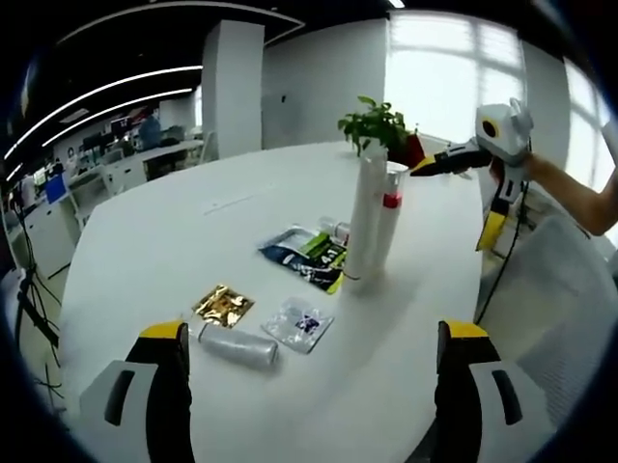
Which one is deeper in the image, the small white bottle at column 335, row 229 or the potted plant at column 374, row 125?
potted plant
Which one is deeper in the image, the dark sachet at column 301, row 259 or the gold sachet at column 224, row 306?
dark sachet
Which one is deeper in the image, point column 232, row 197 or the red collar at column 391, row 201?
point column 232, row 197
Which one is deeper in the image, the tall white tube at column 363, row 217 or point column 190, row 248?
point column 190, row 248
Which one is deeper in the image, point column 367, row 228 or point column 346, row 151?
point column 346, row 151
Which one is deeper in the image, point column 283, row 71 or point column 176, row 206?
point column 283, row 71
